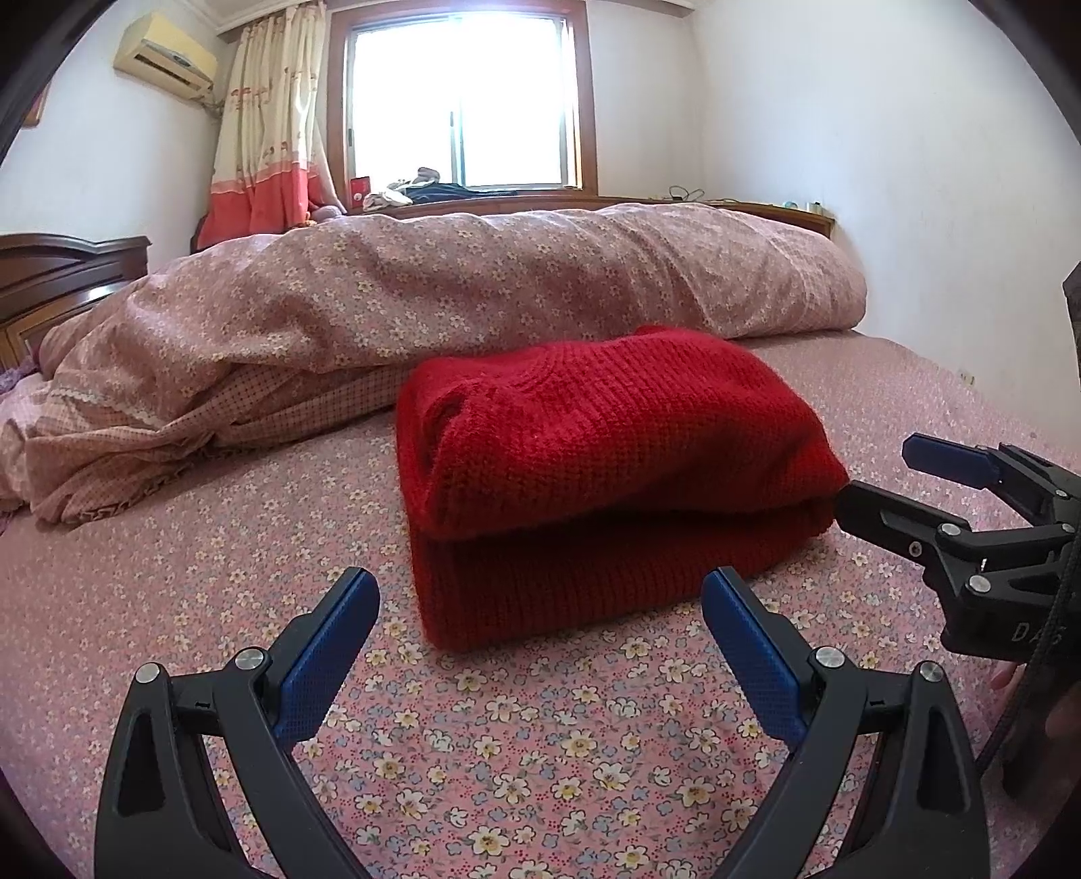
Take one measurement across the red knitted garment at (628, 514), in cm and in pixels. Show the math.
Real span ≈ 11.8 cm
Endpoints: (604, 342), (642, 609)
Span in the image = √((642 − 604)² + (609 − 342)²) = 270 px
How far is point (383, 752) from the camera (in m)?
0.117
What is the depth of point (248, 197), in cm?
147.2
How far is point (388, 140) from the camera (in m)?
1.834
